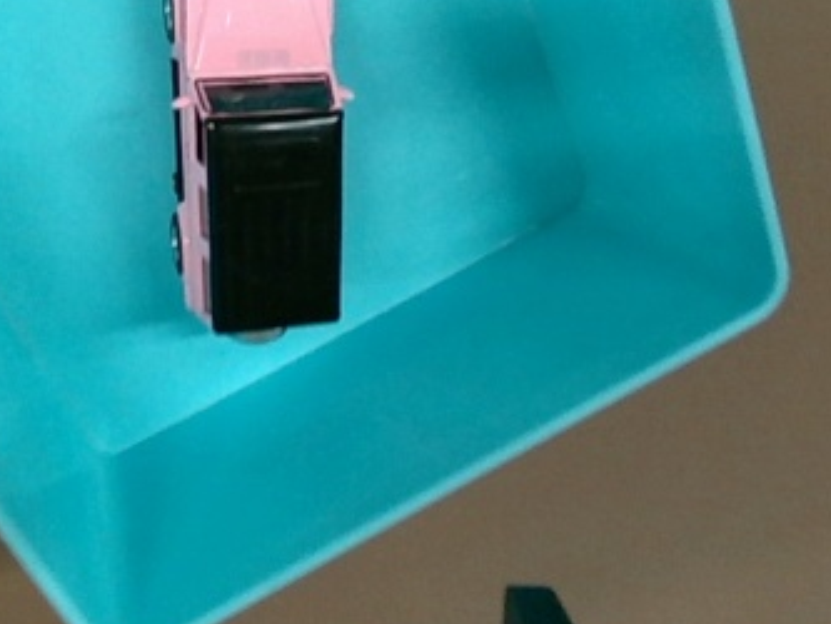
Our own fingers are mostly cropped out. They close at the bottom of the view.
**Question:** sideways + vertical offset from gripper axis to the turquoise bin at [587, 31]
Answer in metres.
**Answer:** The gripper should go 0.109 m right and 0.115 m up.

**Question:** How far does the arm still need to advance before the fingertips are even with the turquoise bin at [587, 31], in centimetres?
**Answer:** About 16.6 cm along the axis.

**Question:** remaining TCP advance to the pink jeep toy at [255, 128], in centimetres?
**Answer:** Roughly 13.0 cm.

